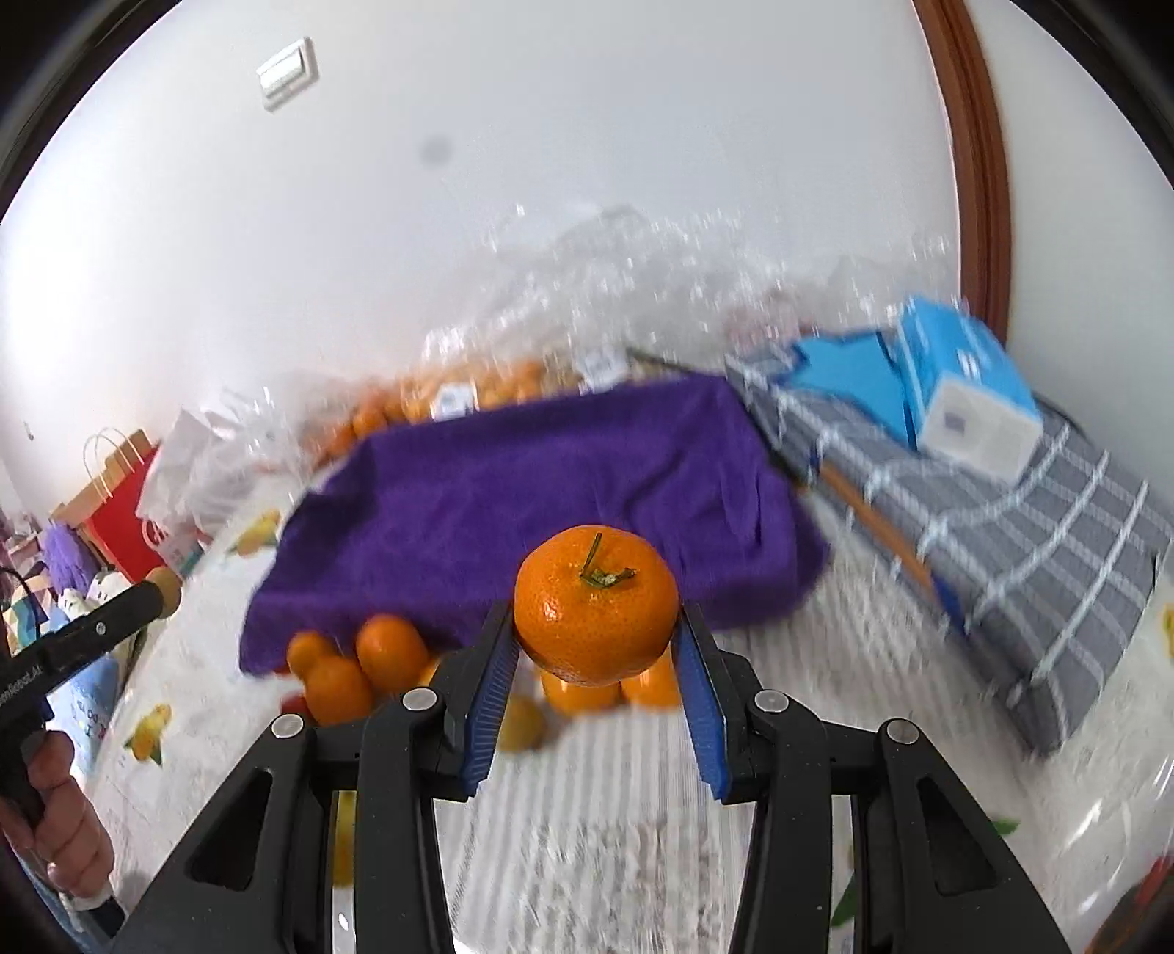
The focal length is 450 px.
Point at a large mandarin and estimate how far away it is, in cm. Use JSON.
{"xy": [596, 605], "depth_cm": 10.0}
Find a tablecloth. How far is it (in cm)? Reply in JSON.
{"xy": [608, 807], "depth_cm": 15.1}
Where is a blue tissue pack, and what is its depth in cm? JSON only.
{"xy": [968, 388], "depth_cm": 19.1}
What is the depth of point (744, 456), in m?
0.26
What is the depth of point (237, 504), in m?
0.45
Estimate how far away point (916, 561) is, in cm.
17.7
